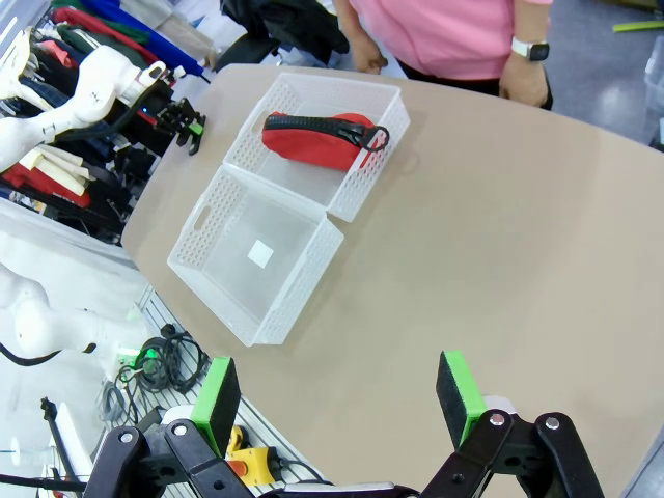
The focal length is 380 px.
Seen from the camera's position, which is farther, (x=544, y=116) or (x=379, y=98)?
(x=379, y=98)

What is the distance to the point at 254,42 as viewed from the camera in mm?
2074

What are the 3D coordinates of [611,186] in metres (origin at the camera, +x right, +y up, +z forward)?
(0.349, 0.088, 0.374)

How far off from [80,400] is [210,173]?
4.654 feet

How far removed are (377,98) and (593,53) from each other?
1.54m

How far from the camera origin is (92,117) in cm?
67.1

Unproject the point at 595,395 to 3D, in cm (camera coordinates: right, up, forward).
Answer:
(28.7, -15.3, 32.2)

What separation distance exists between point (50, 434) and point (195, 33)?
310.9 cm

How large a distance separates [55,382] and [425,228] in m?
1.72

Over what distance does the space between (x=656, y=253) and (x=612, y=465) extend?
0.25 meters

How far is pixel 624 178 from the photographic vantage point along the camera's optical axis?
367mm

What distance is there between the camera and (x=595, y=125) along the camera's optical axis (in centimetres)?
122.6

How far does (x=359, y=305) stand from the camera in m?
0.51

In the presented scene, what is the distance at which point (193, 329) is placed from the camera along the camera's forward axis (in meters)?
0.68

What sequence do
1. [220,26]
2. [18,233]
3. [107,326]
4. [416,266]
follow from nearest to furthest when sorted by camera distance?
[416,266] → [107,326] → [18,233] → [220,26]

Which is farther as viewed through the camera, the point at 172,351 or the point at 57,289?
the point at 57,289

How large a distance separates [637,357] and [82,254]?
91.48 inches

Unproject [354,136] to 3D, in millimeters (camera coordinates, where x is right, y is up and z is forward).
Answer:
(30, 166, 505)

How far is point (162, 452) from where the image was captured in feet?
0.28

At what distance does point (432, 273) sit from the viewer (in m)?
0.47

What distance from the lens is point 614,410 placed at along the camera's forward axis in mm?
303

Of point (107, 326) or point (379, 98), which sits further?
point (107, 326)

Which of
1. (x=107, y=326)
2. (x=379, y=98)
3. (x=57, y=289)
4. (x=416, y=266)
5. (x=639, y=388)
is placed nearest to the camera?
(x=639, y=388)
